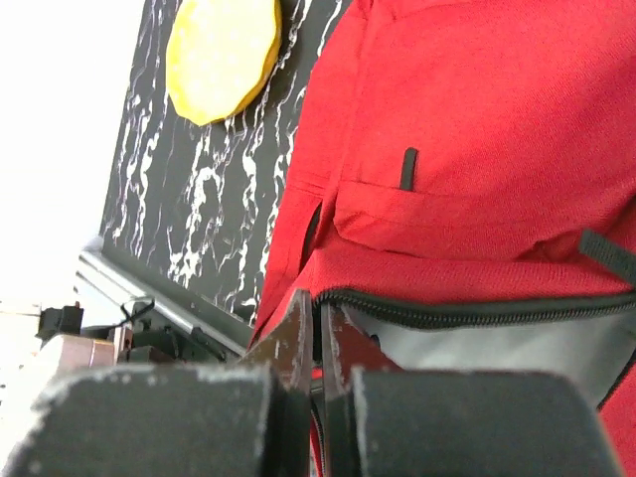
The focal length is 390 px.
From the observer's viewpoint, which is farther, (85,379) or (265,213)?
(265,213)

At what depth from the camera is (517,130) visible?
22.0 centimetres

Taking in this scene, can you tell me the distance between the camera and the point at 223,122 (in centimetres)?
48.5

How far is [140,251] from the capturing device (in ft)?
1.902

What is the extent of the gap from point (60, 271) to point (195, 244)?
321mm

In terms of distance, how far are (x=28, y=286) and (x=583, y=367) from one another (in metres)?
0.749

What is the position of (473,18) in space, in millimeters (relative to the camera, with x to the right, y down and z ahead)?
(94, -140, 240)

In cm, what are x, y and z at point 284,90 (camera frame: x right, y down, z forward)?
(-4.1, -16.8, 42.9)

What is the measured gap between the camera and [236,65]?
1.508 feet

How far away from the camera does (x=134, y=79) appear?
0.610 meters

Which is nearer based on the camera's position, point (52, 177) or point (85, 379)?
point (85, 379)

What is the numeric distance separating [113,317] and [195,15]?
18.02 inches

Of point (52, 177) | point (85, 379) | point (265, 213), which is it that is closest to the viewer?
point (85, 379)

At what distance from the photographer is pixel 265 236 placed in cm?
43.7

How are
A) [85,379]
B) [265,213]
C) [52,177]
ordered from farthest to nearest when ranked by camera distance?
1. [52,177]
2. [265,213]
3. [85,379]

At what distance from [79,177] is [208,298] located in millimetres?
340

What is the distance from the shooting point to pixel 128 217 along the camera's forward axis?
1.979ft

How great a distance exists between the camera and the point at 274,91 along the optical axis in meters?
0.437

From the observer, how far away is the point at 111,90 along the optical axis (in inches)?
24.72

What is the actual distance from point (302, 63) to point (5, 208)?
494 millimetres

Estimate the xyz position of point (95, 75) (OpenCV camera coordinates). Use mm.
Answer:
(-355, -264, 605)

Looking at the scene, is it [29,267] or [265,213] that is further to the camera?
[29,267]

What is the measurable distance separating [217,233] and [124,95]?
328 mm
